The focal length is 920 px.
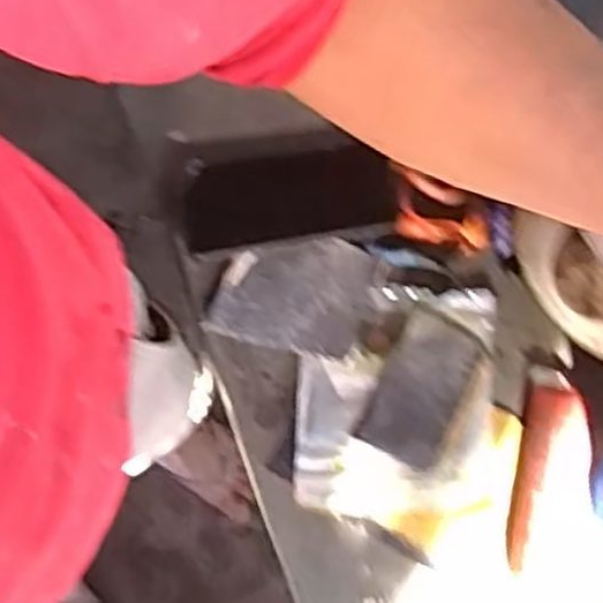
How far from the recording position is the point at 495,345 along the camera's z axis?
735 millimetres

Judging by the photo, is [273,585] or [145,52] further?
[273,585]

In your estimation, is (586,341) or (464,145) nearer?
(464,145)

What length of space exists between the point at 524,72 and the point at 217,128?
1.516 ft

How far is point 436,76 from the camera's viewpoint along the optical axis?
0.325 meters

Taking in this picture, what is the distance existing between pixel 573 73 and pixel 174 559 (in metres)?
1.177

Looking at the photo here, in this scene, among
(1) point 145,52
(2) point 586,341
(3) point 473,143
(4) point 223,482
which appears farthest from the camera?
(4) point 223,482

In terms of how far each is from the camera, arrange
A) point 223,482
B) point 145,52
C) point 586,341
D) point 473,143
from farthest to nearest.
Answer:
1. point 223,482
2. point 586,341
3. point 473,143
4. point 145,52

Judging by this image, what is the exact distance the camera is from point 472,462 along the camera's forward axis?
2.307 feet

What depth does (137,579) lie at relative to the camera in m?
1.368

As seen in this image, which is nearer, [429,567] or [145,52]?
[145,52]

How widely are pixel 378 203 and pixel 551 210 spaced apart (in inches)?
14.57

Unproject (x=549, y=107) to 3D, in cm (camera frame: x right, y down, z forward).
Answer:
(9.0, -7.0, 33.1)

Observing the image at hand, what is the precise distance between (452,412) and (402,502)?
77 millimetres

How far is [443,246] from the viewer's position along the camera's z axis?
73.4 cm

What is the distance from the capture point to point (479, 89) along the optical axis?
1.069ft

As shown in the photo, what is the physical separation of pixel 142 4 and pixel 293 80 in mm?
105

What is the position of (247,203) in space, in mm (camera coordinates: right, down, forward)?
(-43, -78, 731)

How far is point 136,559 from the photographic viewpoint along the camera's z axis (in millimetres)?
1368

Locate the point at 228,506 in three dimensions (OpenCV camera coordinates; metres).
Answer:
(-0.107, 0.303, 1.369)

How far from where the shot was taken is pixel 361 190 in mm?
738

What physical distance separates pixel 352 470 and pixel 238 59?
0.417 m

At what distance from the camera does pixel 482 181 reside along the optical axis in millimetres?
369
